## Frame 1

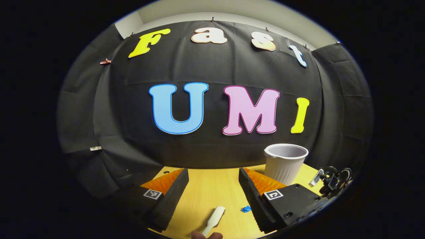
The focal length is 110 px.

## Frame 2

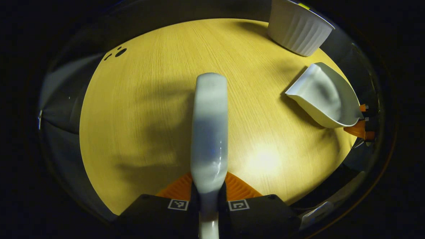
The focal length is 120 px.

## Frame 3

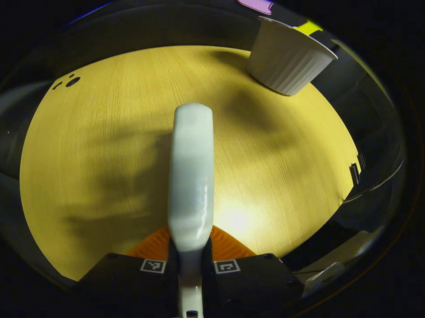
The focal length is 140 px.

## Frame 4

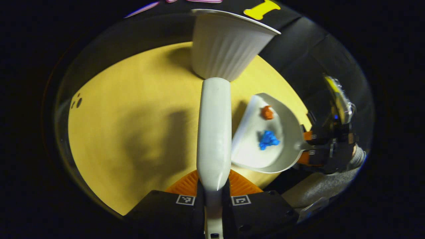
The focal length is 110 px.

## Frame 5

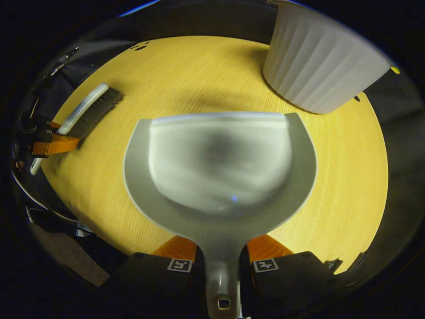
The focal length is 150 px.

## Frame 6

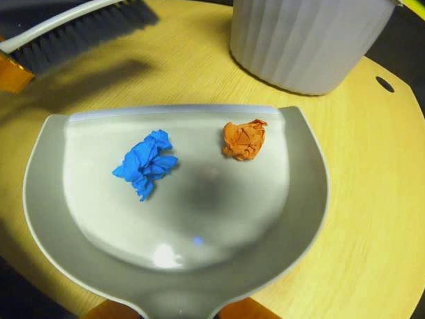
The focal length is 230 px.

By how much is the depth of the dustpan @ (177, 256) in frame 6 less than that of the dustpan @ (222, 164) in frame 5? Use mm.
21

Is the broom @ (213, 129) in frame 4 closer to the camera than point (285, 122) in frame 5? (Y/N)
Y

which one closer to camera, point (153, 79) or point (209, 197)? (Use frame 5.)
point (209, 197)

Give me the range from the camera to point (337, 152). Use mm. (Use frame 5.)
175

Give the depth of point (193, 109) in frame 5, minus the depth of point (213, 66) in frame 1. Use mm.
-230

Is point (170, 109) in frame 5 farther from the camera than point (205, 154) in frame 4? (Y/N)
Y

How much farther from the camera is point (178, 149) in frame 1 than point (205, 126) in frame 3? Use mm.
410

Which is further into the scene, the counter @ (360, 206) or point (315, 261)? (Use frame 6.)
counter @ (360, 206)

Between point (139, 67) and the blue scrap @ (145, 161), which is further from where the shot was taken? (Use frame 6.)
point (139, 67)

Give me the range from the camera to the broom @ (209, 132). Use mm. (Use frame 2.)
100

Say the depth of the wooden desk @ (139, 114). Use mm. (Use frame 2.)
162

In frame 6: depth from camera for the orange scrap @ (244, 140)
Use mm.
172

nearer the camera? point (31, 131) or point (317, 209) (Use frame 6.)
point (317, 209)

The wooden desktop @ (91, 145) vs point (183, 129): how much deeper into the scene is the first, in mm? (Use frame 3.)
49

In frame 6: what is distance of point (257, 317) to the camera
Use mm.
80

